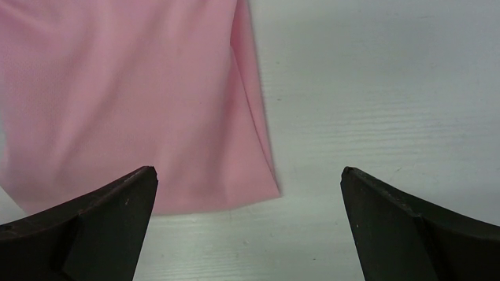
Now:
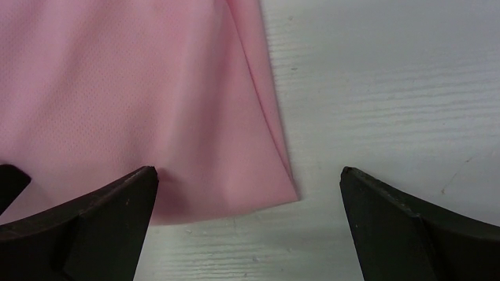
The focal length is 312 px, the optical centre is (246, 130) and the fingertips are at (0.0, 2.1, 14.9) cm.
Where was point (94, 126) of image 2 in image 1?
[126, 136]
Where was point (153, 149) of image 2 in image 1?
[169, 156]
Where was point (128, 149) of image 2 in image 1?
[150, 155]
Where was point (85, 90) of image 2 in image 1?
[121, 109]
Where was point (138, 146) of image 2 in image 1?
[158, 153]
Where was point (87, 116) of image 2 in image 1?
[121, 128]
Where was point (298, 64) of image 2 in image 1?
[282, 96]
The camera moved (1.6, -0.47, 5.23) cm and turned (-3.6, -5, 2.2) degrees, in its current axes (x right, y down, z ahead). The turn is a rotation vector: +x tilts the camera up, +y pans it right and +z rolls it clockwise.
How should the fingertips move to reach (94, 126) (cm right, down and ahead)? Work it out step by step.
Same point in image 1: (126, 136)
Lens distortion: small
Corrected for the turn = (126, 136) rotated by (3.6, 5, -2.2) degrees = (156, 120)
Disparity in x = 156 - 94 = 62 px
Pixels from centre = 156 - 246 = -90 px
Depth = (focal length * move right - pixels from centre * move ahead) / disparity = (312 * 1.6 - (-90) * 5.23) / 62 = (499.2 - (-470.7)) / 62 = 969.9 / 62 = 15.6 cm
Right of the camera = (x - centre x) * depth / focal length = (94 - 246) * 15.6 / 312 = -7.6 cm
Down from the camera = (y - centre y) * depth / focal length = (126 - 130) * 15.6 / 312 = -0.2 cm
From the fingertips = (right, down, depth) - fingertips = (-7.6, -0.2, 15.6) - (0.0, 2.1, 14.9) = (-7.6, -2.3, 0.7) cm
Between the fingers? no
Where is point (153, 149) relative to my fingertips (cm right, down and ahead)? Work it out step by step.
Same point in image 1: (169, 156)
Lens distortion: small
Corrected for the turn = (169, 156) rotated by (3.6, 5, -2.2) degrees = (198, 138)
Disparity in x = 198 - 153 = 45 px
Pixels from centre = 198 - 246 = -48 px
Depth = (focal length * move right - pixels from centre * move ahead) / disparity = (312 * 1.6 - (-48) * 5.23) / 45 = (499.2 - (-251.04)) / 45 = 750.24 / 45 = 16.7 cm
Right of the camera = (x - centre x) * depth / focal length = (153 - 246) * 16.7 / 312 = -5.0 cm
Down from the camera = (y - centre y) * depth / focal length = (149 - 130) * 16.7 / 312 = 1.0 cm
From the fingertips = (right, down, depth) - fingertips = (-5.0, 1.0, 16.7) - (0.0, 2.1, 14.9) = (-5.0, -1.1, 1.8) cm
Between the fingers? no
